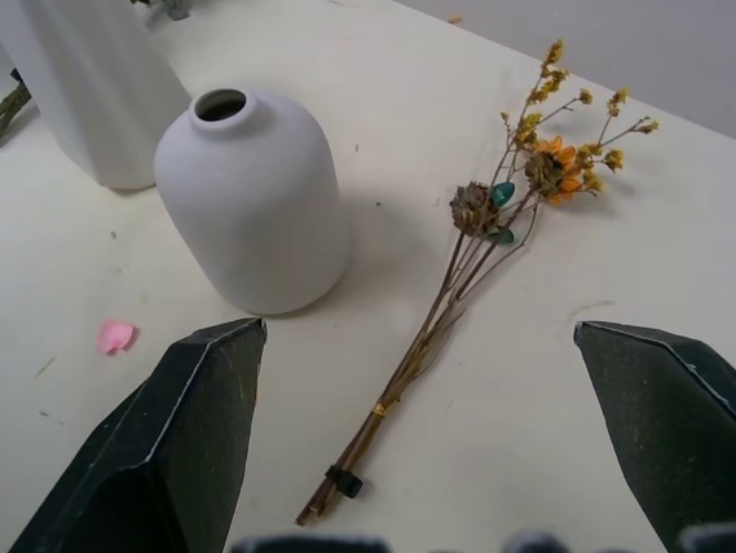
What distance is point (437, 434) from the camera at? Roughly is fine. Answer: I'd say 22 centimetres.
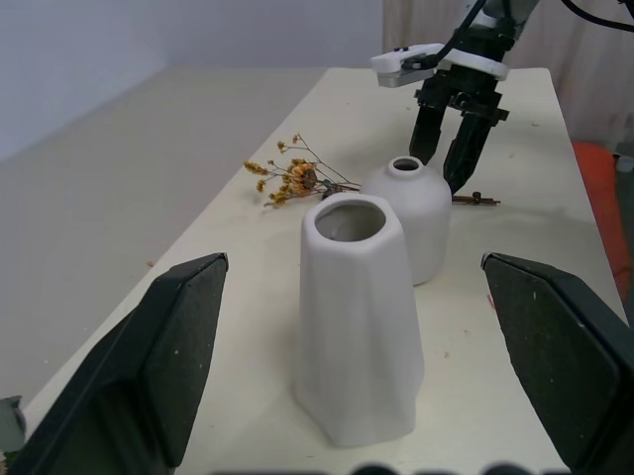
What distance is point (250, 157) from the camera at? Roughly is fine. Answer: I'd say 52 centimetres.
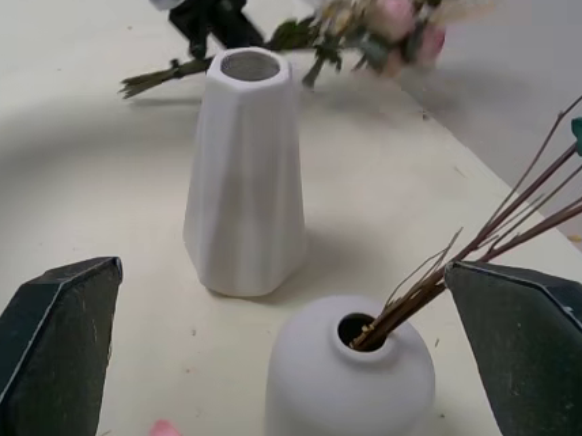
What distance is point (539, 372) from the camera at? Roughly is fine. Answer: I'd say 8 centimetres.
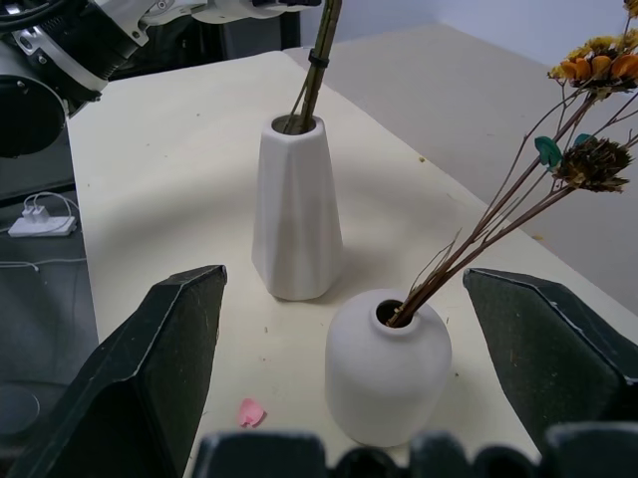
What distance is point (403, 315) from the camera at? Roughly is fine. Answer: I'd say 21 centimetres.
